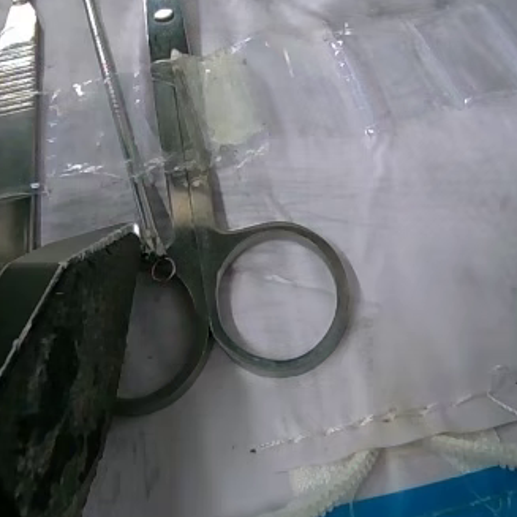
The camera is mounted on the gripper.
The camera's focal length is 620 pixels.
width of the handle at <225, 247> in scene ... 2.3 centimetres.
